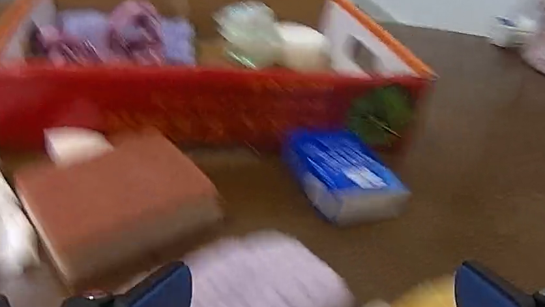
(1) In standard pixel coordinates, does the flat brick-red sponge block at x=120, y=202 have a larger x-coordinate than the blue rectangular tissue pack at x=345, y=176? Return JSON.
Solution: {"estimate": "no"}
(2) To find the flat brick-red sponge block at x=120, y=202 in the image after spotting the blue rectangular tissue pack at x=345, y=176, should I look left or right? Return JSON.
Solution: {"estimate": "left"}
